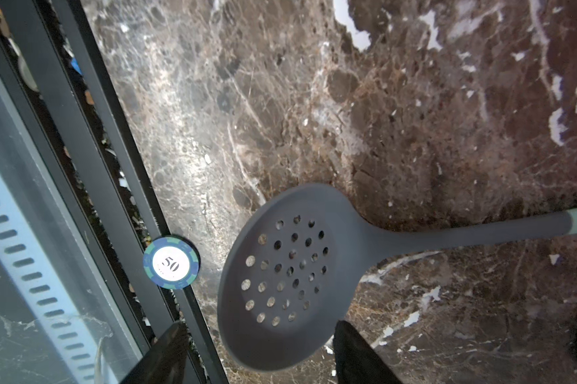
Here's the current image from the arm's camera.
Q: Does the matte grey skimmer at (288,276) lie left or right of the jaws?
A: Looks like right.
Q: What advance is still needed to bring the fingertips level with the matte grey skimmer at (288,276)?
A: It's 4.1 cm.
